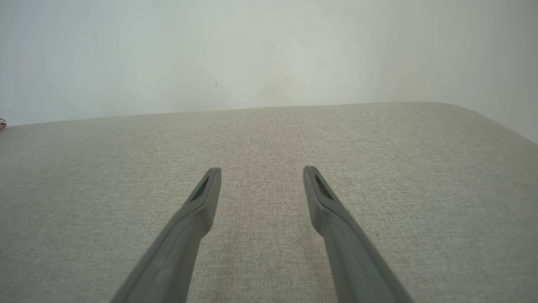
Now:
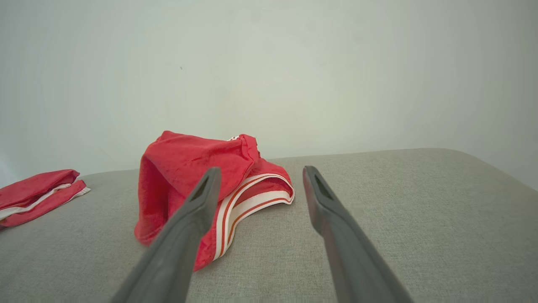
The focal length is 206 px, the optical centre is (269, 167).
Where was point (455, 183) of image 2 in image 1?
[473, 144]
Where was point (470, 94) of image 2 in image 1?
[478, 40]
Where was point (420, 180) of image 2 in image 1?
[427, 138]
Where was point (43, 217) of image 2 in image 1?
out of view
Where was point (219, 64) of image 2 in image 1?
out of view
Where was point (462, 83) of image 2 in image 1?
[472, 24]
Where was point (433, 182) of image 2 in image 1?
[444, 142]
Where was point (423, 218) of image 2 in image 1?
[440, 193]
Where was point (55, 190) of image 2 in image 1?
out of view
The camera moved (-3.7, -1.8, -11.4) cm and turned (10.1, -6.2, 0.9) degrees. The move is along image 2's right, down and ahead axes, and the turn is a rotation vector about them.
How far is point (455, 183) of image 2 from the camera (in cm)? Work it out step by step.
In image 1: (473, 144)
Lens distortion: too large to triangulate
Depth ~ 32.0 cm
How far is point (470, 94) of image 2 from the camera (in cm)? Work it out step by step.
In image 1: (478, 40)
Lens distortion: too large to triangulate
Depth ~ 53.8 cm
